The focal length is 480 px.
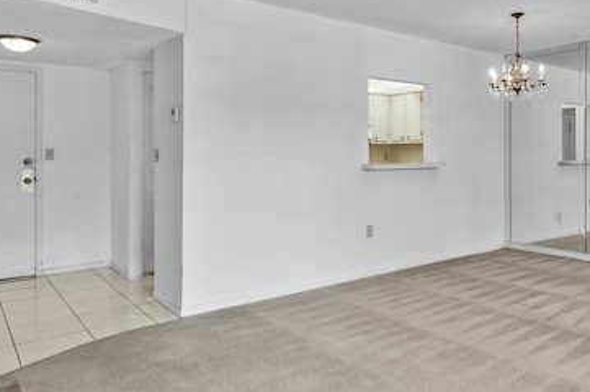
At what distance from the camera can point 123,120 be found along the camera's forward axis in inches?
229

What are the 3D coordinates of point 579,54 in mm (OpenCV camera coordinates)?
(3579, -1777, 5432)

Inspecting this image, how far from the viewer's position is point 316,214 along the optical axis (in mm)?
4915

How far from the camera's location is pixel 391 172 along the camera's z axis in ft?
17.7

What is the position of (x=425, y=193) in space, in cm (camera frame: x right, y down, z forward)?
(160, -3, 567)

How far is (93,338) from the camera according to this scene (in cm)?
394

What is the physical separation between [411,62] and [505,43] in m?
1.32

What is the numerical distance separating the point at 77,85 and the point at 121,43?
1.66 m

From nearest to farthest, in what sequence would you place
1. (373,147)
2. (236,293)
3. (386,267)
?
1. (236,293)
2. (386,267)
3. (373,147)

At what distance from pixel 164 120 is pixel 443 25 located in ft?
9.79

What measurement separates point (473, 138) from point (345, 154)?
6.84ft

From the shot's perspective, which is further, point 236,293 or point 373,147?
point 373,147

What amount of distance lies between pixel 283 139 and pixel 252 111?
40 centimetres

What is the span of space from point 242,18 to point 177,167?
1.44 metres

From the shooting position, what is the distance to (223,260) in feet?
14.5

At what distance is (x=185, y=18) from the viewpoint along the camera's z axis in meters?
4.10

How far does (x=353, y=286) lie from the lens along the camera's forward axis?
4.92 metres

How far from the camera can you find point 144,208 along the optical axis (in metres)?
5.77

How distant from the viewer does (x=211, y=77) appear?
425 centimetres

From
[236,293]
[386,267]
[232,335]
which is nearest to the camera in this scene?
[232,335]

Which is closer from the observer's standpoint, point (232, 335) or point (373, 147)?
point (232, 335)

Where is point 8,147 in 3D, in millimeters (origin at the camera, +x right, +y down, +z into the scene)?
(-2979, -550, 5752)
